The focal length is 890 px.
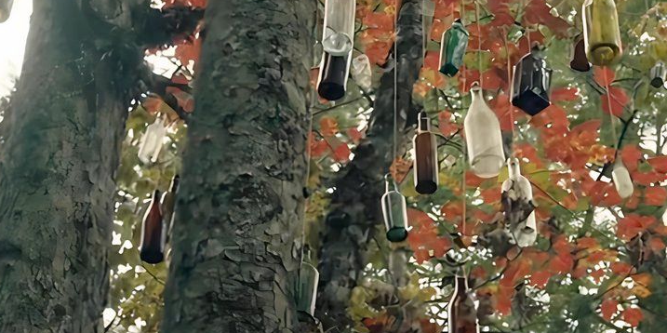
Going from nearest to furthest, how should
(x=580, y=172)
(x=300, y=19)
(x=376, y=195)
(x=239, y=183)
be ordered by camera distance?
(x=239, y=183)
(x=300, y=19)
(x=376, y=195)
(x=580, y=172)

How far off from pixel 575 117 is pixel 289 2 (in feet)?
22.9

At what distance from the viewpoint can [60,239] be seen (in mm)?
2373

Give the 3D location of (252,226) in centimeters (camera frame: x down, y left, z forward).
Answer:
(13, 18, 192)

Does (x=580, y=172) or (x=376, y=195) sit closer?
(x=376, y=195)

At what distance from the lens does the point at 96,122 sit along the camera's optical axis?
265cm

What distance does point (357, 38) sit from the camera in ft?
17.2

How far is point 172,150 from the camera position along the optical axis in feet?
17.6

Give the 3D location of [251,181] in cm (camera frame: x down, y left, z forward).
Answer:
(3, 18, 199)

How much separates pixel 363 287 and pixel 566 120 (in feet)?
13.9

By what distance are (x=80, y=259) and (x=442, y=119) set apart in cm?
495

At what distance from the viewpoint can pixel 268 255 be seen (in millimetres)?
1907

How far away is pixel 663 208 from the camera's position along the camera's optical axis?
8640 mm

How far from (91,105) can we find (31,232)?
491 millimetres

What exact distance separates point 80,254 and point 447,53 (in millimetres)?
2127

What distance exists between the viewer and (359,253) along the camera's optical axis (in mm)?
3392

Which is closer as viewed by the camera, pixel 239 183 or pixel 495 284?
pixel 239 183

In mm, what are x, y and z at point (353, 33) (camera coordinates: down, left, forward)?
(-496, -67, 3378)

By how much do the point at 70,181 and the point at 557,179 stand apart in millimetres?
5087

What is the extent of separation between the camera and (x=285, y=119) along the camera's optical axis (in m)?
2.15

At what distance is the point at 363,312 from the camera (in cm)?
382

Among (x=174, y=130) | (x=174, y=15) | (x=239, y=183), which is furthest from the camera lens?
(x=174, y=130)

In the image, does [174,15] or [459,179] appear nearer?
[174,15]
